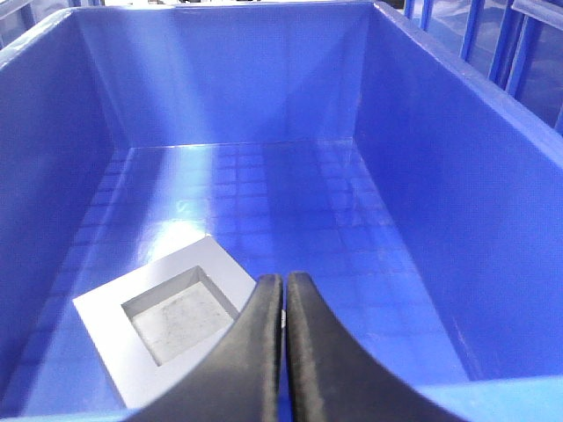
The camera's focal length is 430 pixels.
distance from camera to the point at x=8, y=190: 0.314 meters
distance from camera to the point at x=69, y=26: 0.438 meters
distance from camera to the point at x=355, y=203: 0.449 meters
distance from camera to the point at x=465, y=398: 0.108 meters
